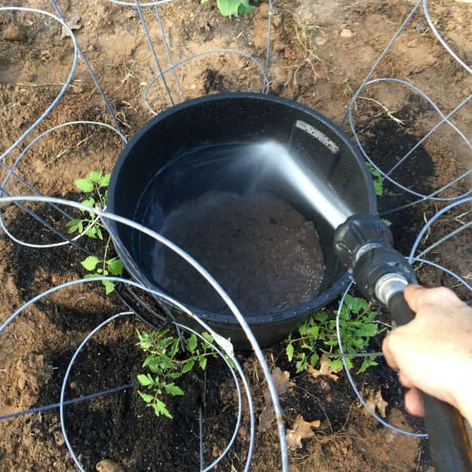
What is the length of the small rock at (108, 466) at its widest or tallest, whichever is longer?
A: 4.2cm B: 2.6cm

A

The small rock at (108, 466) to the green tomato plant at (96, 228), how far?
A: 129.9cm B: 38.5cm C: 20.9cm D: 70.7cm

B

